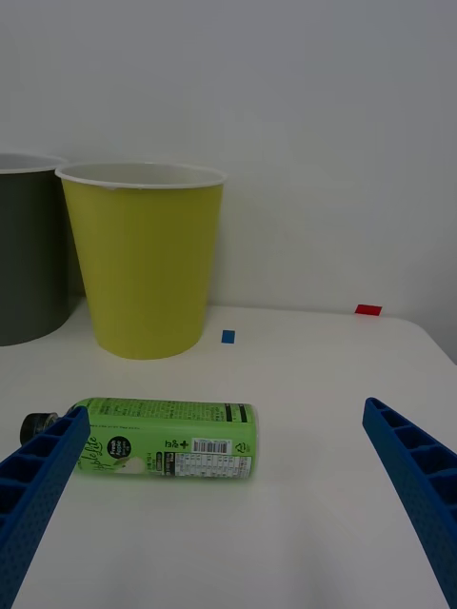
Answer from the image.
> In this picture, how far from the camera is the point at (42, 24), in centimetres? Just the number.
48.0
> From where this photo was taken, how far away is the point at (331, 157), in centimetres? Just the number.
54.9
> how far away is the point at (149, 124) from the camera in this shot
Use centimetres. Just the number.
53.4
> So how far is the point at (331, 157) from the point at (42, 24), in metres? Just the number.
0.426
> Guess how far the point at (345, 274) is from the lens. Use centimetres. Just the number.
63.4
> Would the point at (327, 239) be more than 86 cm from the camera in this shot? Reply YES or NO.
NO.
